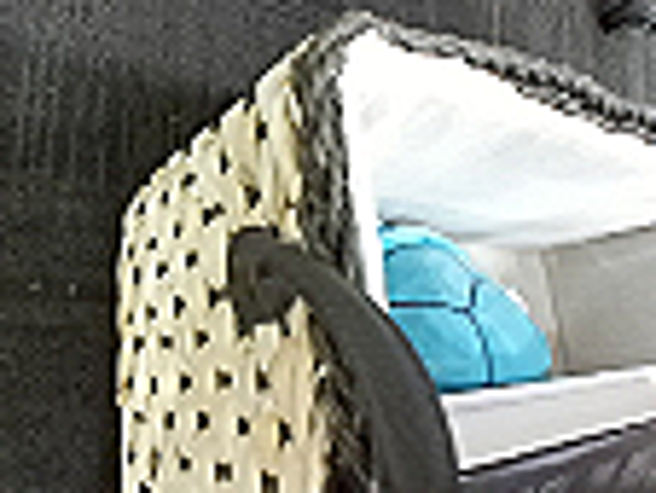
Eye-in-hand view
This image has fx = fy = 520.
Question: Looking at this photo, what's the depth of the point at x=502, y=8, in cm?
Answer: 60.4 centimetres.

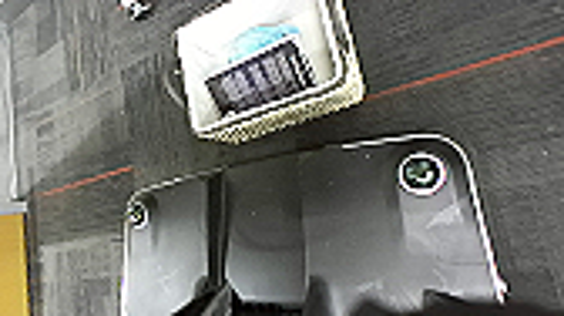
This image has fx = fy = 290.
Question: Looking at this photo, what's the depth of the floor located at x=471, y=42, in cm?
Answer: 59.3 centimetres.

